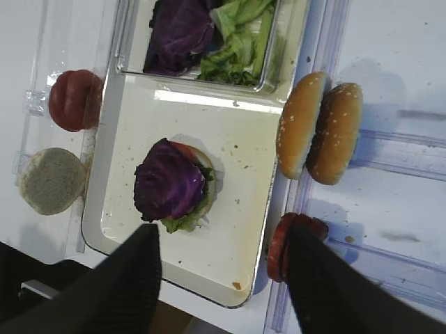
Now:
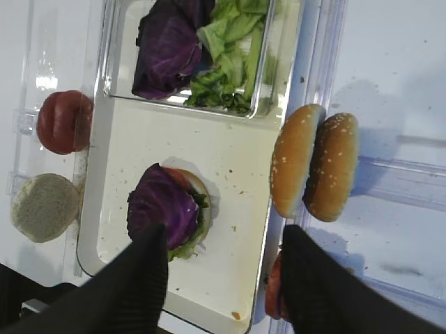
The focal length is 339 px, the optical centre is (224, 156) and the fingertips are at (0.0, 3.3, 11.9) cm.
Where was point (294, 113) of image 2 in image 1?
[302, 79]
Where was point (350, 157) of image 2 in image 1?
[355, 117]
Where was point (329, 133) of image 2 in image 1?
[334, 97]
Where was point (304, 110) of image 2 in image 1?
[312, 75]
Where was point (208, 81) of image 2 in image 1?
[218, 59]
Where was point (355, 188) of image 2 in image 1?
[355, 160]
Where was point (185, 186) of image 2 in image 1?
[192, 159]
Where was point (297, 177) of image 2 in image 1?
[303, 133]
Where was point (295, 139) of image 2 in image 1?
[303, 99]
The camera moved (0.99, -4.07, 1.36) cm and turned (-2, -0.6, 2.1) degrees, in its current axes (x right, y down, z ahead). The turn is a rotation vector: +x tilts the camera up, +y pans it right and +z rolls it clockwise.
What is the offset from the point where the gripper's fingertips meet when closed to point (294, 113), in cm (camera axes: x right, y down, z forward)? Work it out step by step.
Same point in image 1: (302, 79)
Lens distortion: small
Without the rotation = (302, 79) rotated by (2, 0.6, -2.1) degrees = (303, 63)
Parallax in y = 63 - 113 = -50 px
Pixels from centre = 63 - 156 = -93 px
Depth = (focal length * move down - pixels from centre * move ahead) / parallax = (339 * (-4.07) - (-93) * 1.36) / (-50) = (-1379.73 - (-126.48)) / (-50) = -1253.25 / (-50) = 25.1 cm
Right of the camera = (x - centre x) * depth / focal length = (294 - 224) * 25.1 / 339 = 5.2 cm
Down from the camera = (y - centre y) * depth / focal length = (113 - 156) * 25.1 / 339 = -3.2 cm
From the fingertips = (right, down, depth) - fingertips = (5.2, -3.2, 25.1) - (0.0, 3.3, 11.9) = (5.2, -6.5, 13.2) cm
Would the fingertips close on that exact spot? no
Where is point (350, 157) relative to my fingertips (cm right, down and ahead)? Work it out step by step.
Same point in image 1: (355, 117)
Lens distortion: small
Without the rotation = (355, 117) rotated by (2, 0.6, -2.1) degrees = (358, 100)
Parallax in y = 100 - 157 = -57 px
Pixels from centre = 100 - 156 = -56 px
Depth = (focal length * move down - pixels from centre * move ahead) / parallax = (339 * (-4.07) - (-56) * 1.36) / (-57) = (-1379.73 - (-76.16)) / (-57) = -1303.57 / (-57) = 22.9 cm
Right of the camera = (x - centre x) * depth / focal length = (350 - 224) * 22.9 / 339 = 8.5 cm
Down from the camera = (y - centre y) * depth / focal length = (157 - 156) * 22.9 / 339 = 0.1 cm
From the fingertips = (right, down, depth) - fingertips = (8.5, 0.1, 22.9) - (0.0, 3.3, 11.9) = (8.5, -3.2, 11.0) cm
Would the fingertips close on that exact spot? no
